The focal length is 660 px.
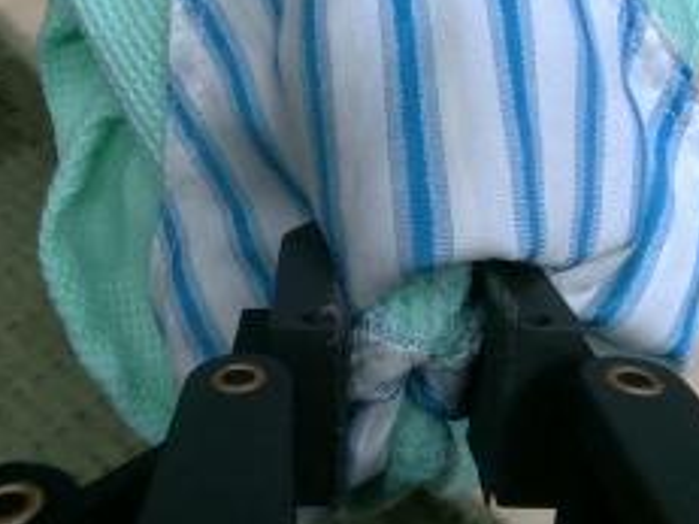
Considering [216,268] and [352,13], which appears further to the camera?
[216,268]

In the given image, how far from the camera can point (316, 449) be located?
0.080 m

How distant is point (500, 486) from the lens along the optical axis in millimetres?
83

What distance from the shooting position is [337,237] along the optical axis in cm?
8.7

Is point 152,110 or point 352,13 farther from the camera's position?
point 152,110

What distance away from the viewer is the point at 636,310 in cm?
9.7

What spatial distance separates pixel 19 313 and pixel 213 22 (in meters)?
0.229

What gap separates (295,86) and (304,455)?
4.9 centimetres

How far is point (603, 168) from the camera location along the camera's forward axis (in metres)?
0.089

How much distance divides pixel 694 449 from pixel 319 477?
41 mm

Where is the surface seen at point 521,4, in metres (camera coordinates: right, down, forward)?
(0.023, -0.034, 0.085)

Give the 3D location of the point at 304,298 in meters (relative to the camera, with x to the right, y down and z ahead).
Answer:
(-0.006, 0.004, 0.082)

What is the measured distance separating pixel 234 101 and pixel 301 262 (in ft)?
0.097

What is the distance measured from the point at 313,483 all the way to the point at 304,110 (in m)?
0.048

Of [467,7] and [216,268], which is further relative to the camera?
[216,268]

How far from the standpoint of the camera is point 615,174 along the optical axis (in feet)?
0.293

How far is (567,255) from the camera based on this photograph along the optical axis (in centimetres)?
8.9

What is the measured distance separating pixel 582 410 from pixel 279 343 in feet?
0.111

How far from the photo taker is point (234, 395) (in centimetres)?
6.8

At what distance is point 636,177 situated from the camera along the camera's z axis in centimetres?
9.1

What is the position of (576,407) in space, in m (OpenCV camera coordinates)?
(0.024, 0.016, 0.072)
